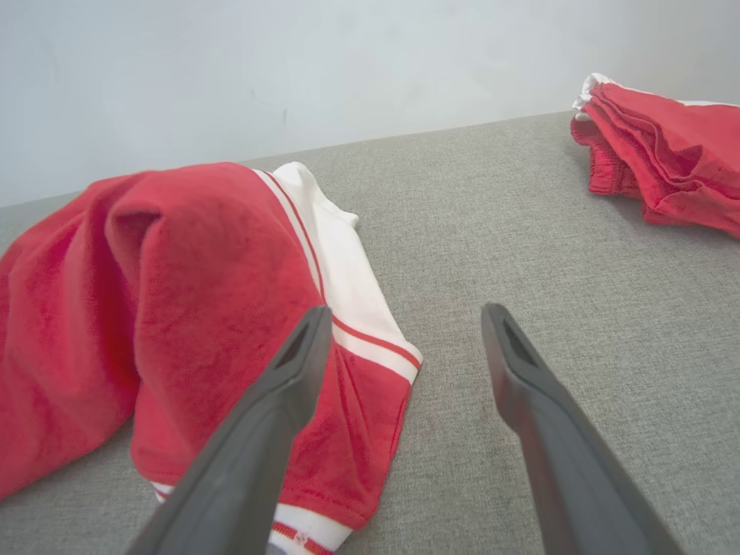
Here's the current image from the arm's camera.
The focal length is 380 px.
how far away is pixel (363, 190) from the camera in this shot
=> approximately 0.308 m
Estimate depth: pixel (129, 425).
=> approximately 0.185 m
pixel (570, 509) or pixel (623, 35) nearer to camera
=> pixel (570, 509)
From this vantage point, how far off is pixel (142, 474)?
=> approximately 0.145 m
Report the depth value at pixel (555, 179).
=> approximately 0.273 m
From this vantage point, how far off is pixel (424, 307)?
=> approximately 0.200 m
